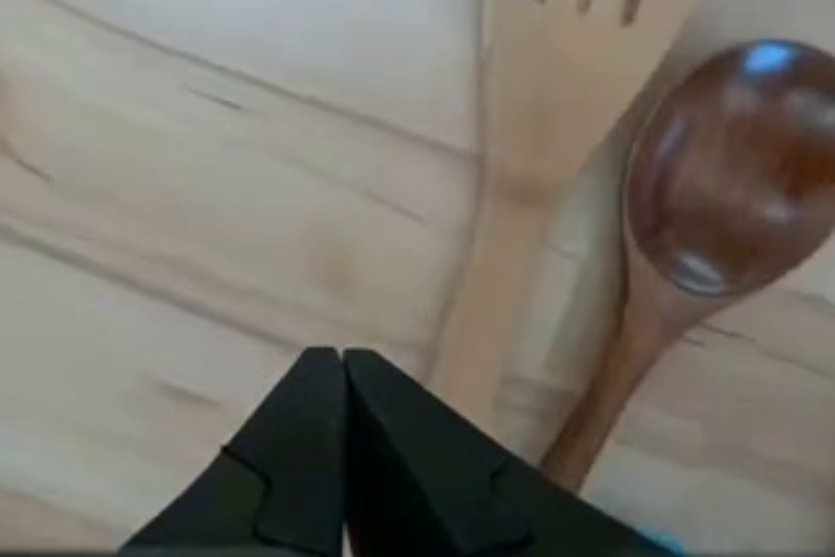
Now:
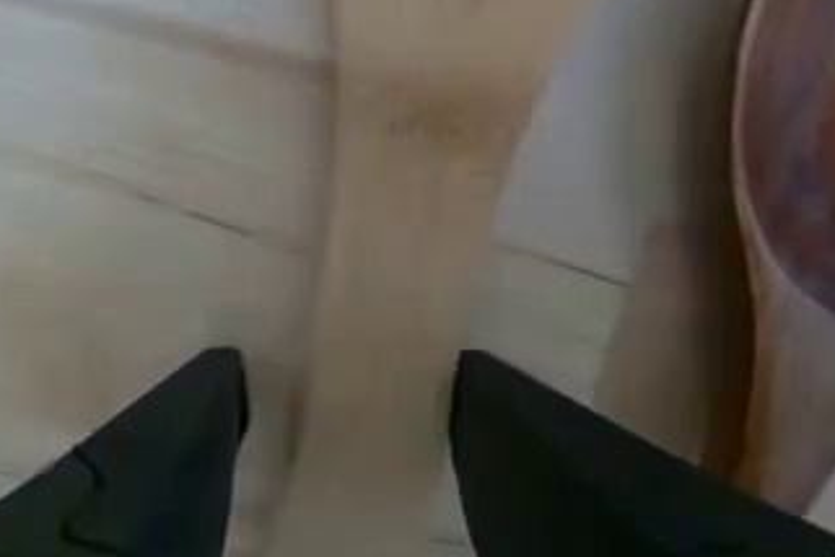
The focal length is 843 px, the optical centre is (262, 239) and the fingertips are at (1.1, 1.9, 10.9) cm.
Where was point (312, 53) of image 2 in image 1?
[473, 150]
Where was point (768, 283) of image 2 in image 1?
[636, 262]
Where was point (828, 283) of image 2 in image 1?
[665, 267]
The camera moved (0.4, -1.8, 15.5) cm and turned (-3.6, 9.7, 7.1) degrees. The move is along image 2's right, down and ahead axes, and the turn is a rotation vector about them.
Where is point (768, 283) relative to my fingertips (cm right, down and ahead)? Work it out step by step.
Match in image 1: (636, 262)
Lens distortion: small
With the camera's turn undone = (636, 262) rotated by (3.6, -9.7, -7.1) degrees = (473, 174)
Shift in x = 473 - 768 = -295 px
Pixels from centre = 473 - 262 = 211 px
Depth = (focal length * move right - pixels from centre * move ahead) / shift = (843 * 0.4 - 211 * 15.5) / (-295) = (337.2 - 3270.5) / (-295) = -2933.3 / (-295) = 9.9 cm
Right of the camera = (x - centre x) * depth / focal length = (768 - 262) * 9.9 / 843 = 5.9 cm
Down from the camera = (y - centre y) * depth / focal length = (283 - 239) * 9.9 / 843 = 0.5 cm
From the fingertips = (right, down, depth) - fingertips = (5.9, 0.5, 9.9) - (1.1, 1.9, 10.9) = (4.8, -1.4, -1.0) cm
Is that point where the fingertips would close? maybe
